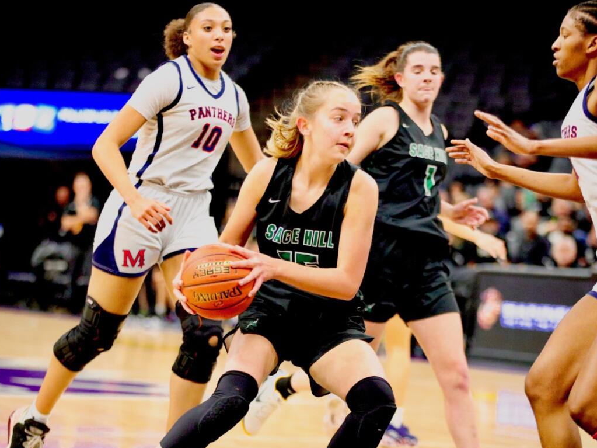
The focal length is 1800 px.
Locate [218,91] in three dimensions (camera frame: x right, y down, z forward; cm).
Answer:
(-37, -62, 843)

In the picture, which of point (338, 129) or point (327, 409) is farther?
point (327, 409)

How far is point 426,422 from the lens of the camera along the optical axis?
12.2 m

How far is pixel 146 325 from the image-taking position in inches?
940

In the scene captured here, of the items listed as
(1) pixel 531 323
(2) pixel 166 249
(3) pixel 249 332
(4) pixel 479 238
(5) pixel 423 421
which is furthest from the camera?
(1) pixel 531 323

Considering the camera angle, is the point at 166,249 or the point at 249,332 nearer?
the point at 249,332

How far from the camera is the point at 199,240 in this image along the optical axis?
8.22 metres

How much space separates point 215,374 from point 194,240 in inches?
285

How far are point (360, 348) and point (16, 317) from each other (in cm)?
1846

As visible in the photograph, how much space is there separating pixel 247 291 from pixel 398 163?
3010mm

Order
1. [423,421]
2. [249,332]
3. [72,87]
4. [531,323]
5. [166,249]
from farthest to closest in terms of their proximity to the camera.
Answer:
1. [72,87]
2. [531,323]
3. [423,421]
4. [166,249]
5. [249,332]

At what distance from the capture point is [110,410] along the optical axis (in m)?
11.1

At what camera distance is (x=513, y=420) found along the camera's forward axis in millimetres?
12606

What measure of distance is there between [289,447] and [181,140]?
2.26 metres

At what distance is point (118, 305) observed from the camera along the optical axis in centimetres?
799

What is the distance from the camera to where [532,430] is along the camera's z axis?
468 inches

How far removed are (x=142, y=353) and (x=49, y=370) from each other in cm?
1013

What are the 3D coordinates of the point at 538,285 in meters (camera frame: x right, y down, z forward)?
(2.41, 0.61, 18.10)

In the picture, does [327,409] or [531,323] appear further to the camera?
[531,323]

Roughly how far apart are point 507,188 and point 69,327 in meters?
5.85

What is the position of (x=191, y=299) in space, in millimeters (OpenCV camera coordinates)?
(-375, 265, 6308)

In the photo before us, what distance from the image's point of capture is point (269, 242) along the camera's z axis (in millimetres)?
6949

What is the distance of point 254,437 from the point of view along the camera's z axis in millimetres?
10250
